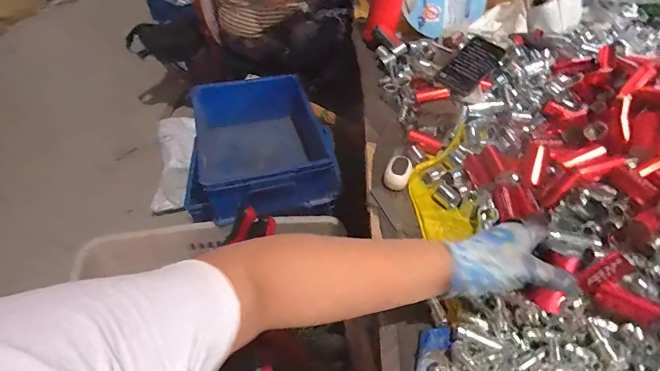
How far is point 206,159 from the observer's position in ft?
3.585

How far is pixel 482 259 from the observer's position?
1.223 ft

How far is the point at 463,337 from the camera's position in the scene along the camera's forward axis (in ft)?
1.503

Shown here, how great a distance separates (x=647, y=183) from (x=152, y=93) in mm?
1867

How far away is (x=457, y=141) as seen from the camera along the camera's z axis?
2.322ft

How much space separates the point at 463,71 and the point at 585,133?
0.802 feet

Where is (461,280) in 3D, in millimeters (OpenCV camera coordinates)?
(127, 91, 374)

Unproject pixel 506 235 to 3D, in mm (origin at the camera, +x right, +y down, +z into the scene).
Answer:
(175, 50, 387)

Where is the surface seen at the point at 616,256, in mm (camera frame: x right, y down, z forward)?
(349, 87, 474)

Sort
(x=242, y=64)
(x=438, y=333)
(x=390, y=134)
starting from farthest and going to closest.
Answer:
(x=242, y=64)
(x=390, y=134)
(x=438, y=333)

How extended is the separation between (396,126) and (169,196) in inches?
32.82

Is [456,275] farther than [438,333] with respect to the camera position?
No

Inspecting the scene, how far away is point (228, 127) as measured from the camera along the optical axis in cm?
116.1

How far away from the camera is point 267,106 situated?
1.152 m

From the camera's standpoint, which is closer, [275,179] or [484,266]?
[484,266]

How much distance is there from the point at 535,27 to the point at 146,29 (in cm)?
133.0

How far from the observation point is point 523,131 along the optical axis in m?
0.718

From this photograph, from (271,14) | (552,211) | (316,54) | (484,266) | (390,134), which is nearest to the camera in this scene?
(484,266)

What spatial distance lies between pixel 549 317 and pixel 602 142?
0.298 m

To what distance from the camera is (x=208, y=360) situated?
0.984 ft

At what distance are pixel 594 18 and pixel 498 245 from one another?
100.2 cm

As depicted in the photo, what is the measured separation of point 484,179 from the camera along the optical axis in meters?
0.626
